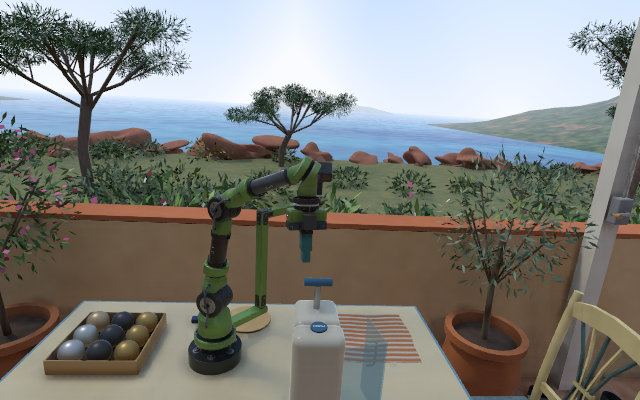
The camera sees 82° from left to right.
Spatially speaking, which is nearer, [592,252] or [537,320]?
[592,252]

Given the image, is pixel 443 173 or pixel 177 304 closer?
pixel 177 304

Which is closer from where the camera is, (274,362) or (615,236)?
(274,362)

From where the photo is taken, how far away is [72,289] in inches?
77.37

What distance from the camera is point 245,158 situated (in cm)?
1914.0

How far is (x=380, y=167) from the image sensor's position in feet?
63.38

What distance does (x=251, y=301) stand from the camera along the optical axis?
206.0 cm

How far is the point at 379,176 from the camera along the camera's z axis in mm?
16744

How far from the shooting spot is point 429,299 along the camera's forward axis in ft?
7.02

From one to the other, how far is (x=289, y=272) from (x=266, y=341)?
2.368ft

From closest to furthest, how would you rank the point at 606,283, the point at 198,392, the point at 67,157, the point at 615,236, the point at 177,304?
the point at 198,392 < the point at 177,304 < the point at 615,236 < the point at 606,283 < the point at 67,157

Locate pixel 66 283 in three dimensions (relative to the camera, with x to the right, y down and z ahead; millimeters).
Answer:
(-1347, 444, 1954)

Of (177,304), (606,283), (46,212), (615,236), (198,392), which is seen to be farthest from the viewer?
(606,283)

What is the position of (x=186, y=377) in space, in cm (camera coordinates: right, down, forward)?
(-40.8, 54.3, 112.6)

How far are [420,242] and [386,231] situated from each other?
207 mm

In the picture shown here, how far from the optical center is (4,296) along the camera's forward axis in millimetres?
1948

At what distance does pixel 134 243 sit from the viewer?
192.6 centimetres

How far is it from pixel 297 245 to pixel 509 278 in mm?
1252

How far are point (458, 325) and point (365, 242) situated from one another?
710mm

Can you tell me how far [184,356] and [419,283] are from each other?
4.441ft

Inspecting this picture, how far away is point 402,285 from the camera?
2.10 metres

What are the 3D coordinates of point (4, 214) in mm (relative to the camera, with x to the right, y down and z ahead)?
(-1577, 72, 1839)

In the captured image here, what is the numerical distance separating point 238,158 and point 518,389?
17.84m
